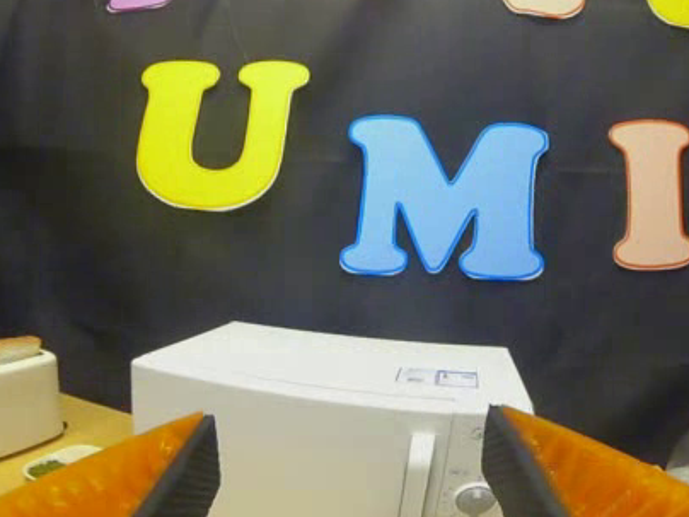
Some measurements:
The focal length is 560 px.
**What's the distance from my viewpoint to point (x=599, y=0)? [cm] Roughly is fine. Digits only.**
88

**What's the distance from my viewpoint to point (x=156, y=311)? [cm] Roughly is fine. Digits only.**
96

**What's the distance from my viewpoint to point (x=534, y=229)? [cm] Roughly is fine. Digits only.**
87

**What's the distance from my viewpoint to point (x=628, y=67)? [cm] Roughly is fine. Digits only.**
87

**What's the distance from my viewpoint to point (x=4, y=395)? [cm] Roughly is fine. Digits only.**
66

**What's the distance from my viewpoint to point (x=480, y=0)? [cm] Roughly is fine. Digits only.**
91

